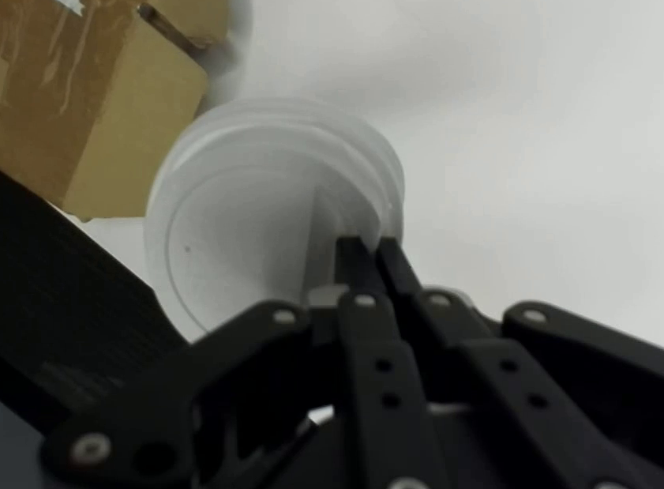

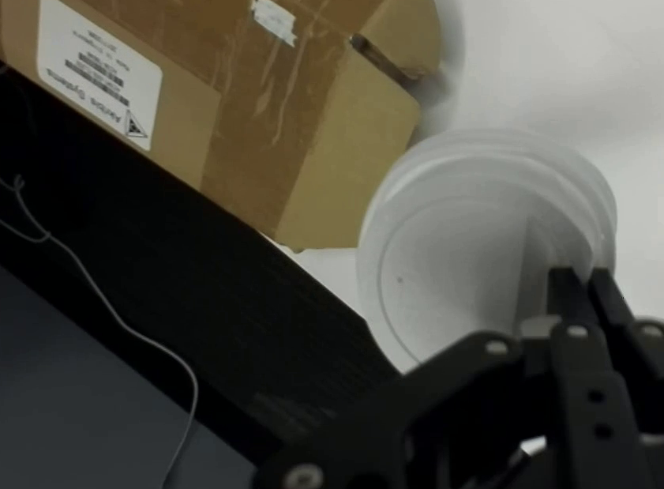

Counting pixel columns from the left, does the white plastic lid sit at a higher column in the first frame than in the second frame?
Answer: no
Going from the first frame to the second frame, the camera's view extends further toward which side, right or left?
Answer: left
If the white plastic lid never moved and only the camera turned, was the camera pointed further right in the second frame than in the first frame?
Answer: no
